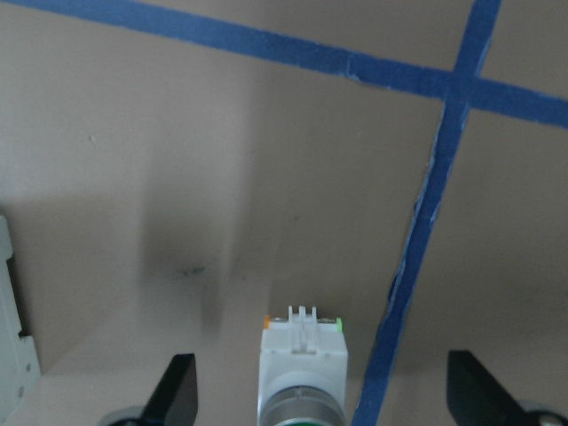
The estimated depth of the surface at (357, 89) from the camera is 15.1 centimeters.
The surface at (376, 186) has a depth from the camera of 15.9 centimeters.
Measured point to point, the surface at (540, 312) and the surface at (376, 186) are 8.9 centimeters apart.
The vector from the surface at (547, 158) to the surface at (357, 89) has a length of 7.8 centimeters.
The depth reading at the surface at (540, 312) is 17.1 centimeters.
